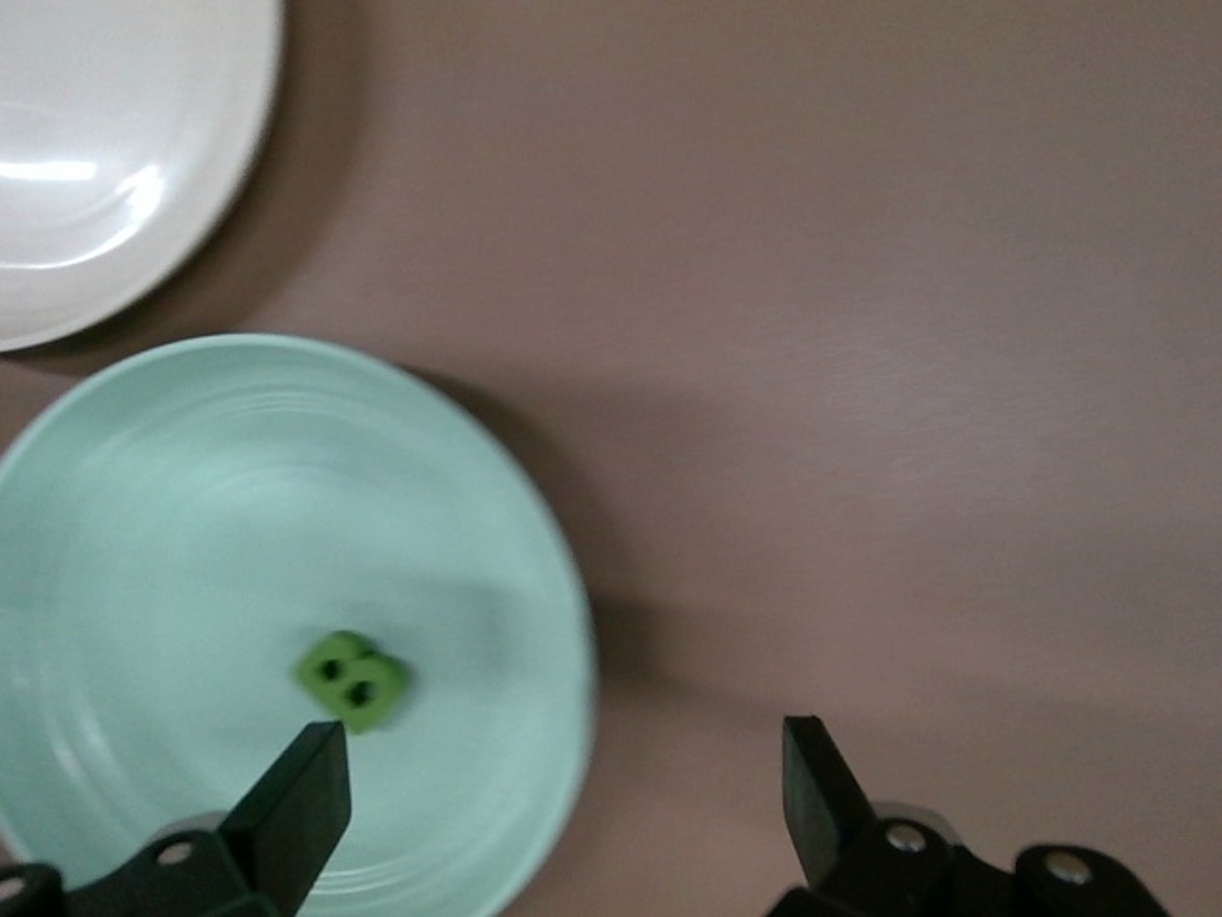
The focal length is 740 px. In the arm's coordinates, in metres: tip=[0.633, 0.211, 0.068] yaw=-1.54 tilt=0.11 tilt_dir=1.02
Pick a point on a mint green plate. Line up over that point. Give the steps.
Mint green plate: pixel (191, 497)
Where the gripper would land: (595, 649)
Offset right in the image ~ -0.129 m
Offset up in the image ~ 0.046 m
Image right, in the arm's axes = (cos(yaw), sin(yaw)) = (cos(-1.54), sin(-1.54)) = (0.031, -1.000)
Image up, in the arm's axes = (-sin(yaw), cos(yaw)) = (1.000, 0.031)
Move = offset right * image right + offset up * image up = -0.129 * (0.031, -1.000) + 0.046 * (1.000, 0.031) = (0.042, 0.130) m
Goal = tip + move = (0.633, 0.211) + (0.042, 0.130) = (0.675, 0.341) m
Length of the move = sqrt(0.042**2 + 0.130**2) = 0.137 m
Lined up already (within 0.02 m)? 0.137 >= 0.02, so no
